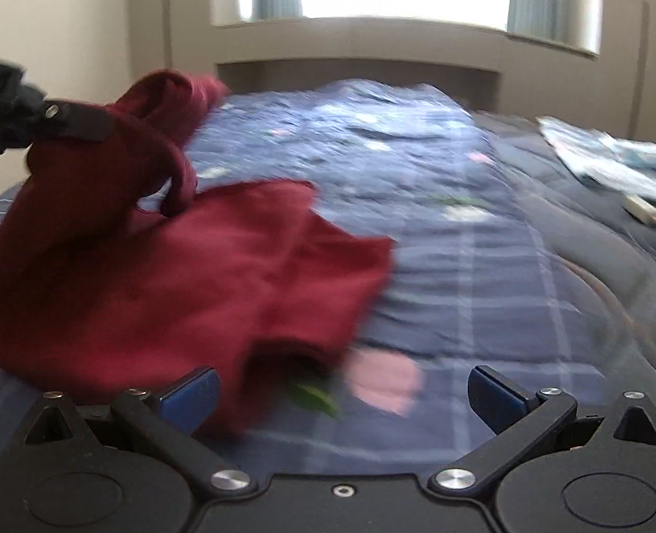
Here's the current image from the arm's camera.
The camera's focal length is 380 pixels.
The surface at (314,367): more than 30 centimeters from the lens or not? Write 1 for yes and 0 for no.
0

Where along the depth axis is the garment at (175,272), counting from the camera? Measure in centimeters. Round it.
approx. 24 centimeters

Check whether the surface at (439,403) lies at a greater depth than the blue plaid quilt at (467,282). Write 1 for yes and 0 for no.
0

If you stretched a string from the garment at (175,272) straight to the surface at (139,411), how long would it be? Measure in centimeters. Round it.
approx. 18 centimeters

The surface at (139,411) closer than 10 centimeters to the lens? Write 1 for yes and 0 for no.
1

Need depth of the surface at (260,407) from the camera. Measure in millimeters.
approx. 185 millimeters

